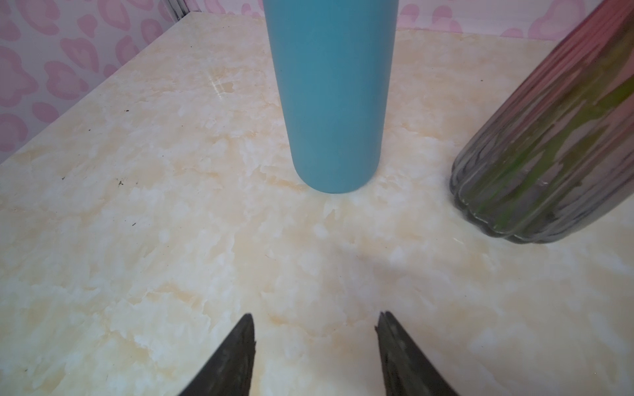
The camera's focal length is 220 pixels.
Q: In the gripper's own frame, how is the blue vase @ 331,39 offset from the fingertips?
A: right 0.4in, up 4.2in and forward 3.3in
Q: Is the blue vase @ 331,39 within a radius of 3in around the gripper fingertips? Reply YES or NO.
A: NO
